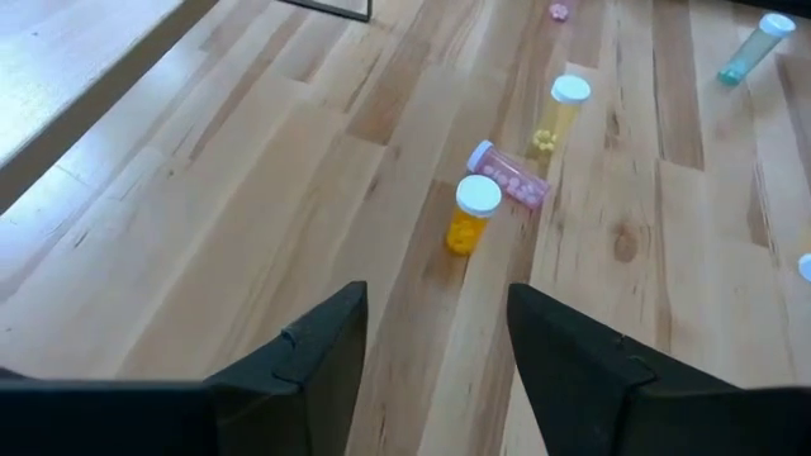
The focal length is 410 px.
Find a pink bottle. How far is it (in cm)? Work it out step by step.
Position in the image: (520, 183)
Endpoints: (473, 152), (544, 196)
Apparent size = √((544 - 473)² + (196 - 152)²) = 84 px
True size ≈ 6.4 cm
Distance from the camera = focal length · true size / apparent size = 410 · 6.4 / 84 = 31.2 cm
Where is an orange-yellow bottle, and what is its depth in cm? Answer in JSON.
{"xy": [477, 190], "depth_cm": 24.9}
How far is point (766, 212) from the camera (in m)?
0.340
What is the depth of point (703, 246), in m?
0.317
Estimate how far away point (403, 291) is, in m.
0.279
